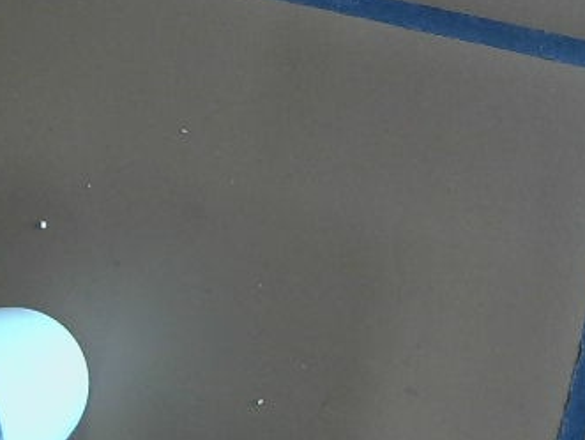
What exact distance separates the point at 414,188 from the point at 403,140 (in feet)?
0.060

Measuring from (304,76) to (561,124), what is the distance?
0.098 meters

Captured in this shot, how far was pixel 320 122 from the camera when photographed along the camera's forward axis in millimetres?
308

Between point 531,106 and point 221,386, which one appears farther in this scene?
point 221,386

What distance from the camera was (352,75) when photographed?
0.304 m

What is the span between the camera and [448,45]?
0.298 metres

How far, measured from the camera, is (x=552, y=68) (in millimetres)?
293

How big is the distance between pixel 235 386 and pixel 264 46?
0.130 metres

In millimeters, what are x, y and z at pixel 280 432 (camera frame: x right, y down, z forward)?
(-4, 80, 319)

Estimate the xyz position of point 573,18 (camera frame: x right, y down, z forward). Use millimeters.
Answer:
(104, -74, 290)

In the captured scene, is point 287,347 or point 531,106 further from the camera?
point 287,347

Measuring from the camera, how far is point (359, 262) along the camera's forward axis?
31.0 cm

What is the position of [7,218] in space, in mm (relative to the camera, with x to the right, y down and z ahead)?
(-109, -1, 329)

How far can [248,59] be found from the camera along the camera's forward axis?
0.310 m

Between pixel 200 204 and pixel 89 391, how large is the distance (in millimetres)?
84

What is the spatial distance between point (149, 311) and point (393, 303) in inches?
3.68

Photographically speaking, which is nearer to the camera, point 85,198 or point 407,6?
point 407,6

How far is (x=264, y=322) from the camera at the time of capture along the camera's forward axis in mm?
317

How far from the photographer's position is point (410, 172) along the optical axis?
0.304m

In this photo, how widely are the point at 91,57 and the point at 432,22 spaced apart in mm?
131

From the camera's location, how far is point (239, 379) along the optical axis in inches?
12.61
